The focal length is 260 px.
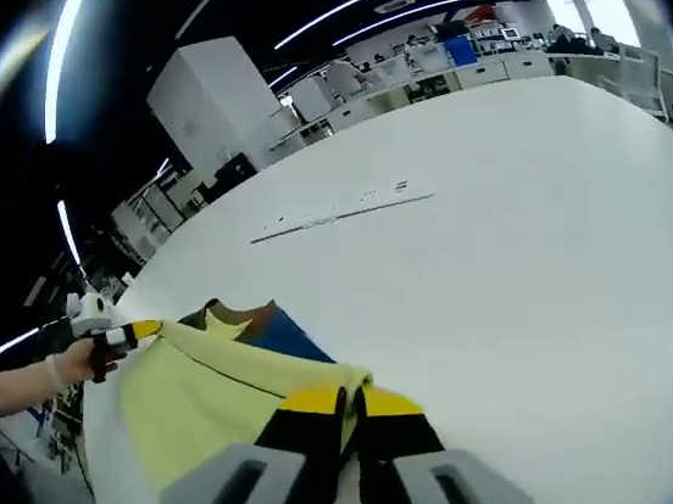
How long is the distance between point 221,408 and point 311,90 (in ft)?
7.610

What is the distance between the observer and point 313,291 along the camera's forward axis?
0.224 meters

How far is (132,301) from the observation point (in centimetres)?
75.8

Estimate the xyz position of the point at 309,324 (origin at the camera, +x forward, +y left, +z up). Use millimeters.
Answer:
(194, 22, -56)

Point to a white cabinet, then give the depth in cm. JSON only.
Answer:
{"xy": [213, 108], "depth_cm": 212.9}

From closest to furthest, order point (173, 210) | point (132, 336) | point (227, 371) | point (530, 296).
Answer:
point (530, 296) → point (227, 371) → point (132, 336) → point (173, 210)

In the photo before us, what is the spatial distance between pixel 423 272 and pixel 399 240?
0.049 meters

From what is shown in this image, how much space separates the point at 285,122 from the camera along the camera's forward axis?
2190 millimetres

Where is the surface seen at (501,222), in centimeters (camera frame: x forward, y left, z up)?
(16.8, -12.7, 2.4)

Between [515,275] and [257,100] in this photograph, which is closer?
[515,275]

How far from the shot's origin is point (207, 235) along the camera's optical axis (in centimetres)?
67.9

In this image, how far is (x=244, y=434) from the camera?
0.122 metres

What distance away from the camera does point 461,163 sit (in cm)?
26.4

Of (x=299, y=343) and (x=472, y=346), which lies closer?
(x=472, y=346)

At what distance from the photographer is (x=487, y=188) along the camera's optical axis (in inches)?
8.16

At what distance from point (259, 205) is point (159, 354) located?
0.414 meters

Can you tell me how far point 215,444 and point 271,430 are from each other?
4.12 inches

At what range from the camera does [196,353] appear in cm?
21.1

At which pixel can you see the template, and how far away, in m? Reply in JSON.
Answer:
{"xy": [335, 214], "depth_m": 0.319}

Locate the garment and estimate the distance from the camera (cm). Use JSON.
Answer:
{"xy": [204, 387], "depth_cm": 17.0}
